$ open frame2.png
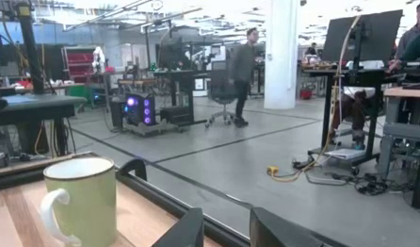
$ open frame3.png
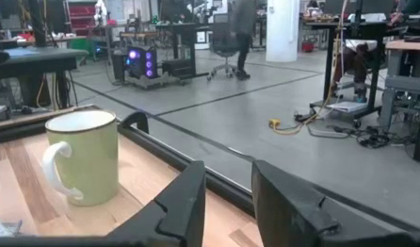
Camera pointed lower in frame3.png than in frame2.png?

yes

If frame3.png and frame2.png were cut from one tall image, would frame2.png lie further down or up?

up

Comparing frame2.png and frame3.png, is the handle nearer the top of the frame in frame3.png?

yes

